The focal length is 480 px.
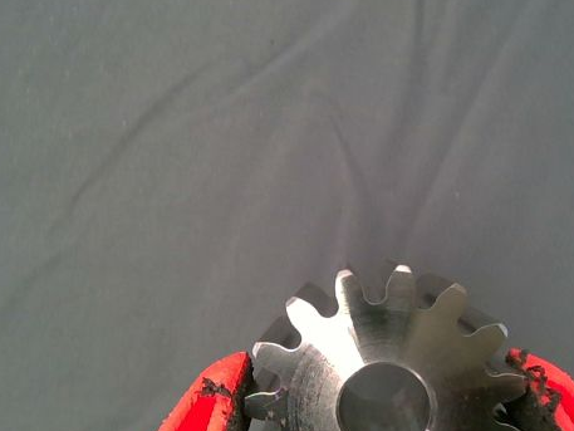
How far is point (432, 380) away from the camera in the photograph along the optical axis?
80mm

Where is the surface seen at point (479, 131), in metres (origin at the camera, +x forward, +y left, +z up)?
(0.244, -0.100, 0.044)

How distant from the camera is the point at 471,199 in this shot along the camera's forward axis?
247 millimetres

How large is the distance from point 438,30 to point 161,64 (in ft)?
0.449

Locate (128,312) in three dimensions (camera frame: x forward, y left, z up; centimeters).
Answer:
(25.3, 8.0, -5.0)

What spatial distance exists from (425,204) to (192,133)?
123 mm

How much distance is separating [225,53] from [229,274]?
0.109 metres

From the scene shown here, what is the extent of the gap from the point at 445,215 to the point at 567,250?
2.85 inches

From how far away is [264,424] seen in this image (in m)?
0.089

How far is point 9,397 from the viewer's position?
25.8cm

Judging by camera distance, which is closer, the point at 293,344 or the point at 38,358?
the point at 293,344

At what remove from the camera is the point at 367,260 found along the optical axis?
0.250 metres

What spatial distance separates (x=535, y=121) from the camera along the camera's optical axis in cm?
24.3

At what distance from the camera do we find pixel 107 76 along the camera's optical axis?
0.241 meters

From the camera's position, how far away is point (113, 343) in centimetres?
25.5

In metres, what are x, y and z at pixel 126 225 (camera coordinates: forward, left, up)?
(0.248, 0.079, -0.005)

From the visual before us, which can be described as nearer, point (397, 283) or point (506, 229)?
point (397, 283)

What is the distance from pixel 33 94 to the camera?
242 mm

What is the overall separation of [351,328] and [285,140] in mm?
172

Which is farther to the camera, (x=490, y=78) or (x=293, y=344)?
(x=490, y=78)

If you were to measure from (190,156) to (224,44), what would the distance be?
5.6 cm
